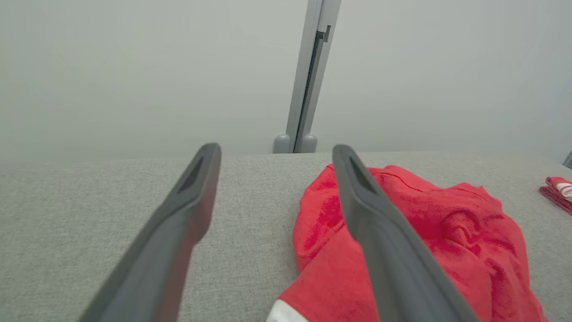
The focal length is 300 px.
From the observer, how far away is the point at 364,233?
0.080 m

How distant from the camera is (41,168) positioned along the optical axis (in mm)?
326

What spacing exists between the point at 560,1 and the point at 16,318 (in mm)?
1095

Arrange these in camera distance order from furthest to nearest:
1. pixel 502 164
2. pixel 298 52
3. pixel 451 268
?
pixel 298 52, pixel 502 164, pixel 451 268

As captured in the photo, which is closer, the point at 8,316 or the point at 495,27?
the point at 8,316

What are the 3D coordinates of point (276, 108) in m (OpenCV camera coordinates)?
(-0.022, -0.118, 0.662)

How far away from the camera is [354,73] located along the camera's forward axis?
65.6 cm

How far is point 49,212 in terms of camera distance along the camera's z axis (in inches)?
10.51

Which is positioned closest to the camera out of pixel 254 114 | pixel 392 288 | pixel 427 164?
pixel 392 288

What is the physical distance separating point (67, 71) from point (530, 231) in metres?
0.743

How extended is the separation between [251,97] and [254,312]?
485 millimetres

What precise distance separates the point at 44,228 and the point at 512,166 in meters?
0.630

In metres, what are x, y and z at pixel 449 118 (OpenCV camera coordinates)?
(0.453, -0.117, 0.801)

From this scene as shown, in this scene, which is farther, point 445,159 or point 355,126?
point 355,126

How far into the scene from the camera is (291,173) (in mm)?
374

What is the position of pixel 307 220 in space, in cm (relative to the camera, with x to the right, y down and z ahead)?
(1.8, 5.0, 25.5)

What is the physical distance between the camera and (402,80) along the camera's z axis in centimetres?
69.5

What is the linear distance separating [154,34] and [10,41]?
0.238 m

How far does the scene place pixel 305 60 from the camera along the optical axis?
61.4cm

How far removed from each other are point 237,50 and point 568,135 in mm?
1153

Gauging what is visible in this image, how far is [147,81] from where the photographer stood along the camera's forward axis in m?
0.558

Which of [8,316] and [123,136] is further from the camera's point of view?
[123,136]

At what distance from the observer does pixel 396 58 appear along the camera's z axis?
0.657m
